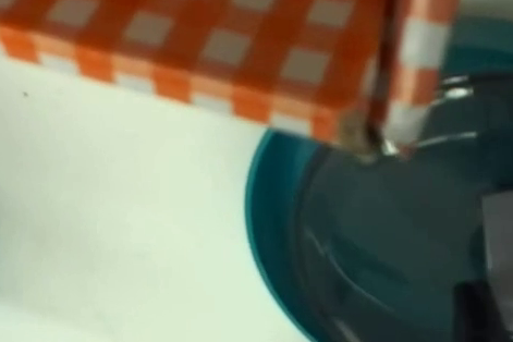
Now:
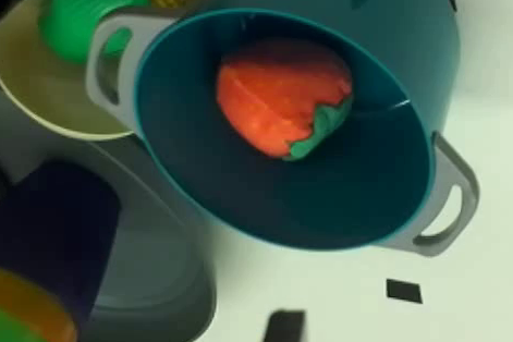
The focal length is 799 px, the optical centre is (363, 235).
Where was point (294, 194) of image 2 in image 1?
out of view
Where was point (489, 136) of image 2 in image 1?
[26, 340]
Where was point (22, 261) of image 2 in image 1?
out of view
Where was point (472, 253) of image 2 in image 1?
out of view
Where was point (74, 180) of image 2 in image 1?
out of view
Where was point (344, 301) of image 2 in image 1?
out of view
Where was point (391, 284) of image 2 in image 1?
out of view
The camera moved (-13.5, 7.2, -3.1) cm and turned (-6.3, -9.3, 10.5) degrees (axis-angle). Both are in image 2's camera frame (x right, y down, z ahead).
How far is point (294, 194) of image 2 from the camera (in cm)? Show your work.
Match in image 1: out of view, so can't triangulate
Estimated depth: about 35.0 cm
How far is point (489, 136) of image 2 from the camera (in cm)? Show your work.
Match in image 1: (26, 340)
Lens distortion: small
Corrected for the turn = (26, 340) rotated by (6.3, 9.3, -10.5) degrees = (188, 293)
Shift in x = 188 - 489 = -301 px
Pixels from centre = 188 - 363 = -175 px
Depth = (focal length * move right - pixels from centre * move ahead) / shift = (799 * (-13.5) - (-175) * (-3.1)) / (-301) = (-10786.5 - 542.5) / (-301) = -11329 / (-301) = 37.6 cm
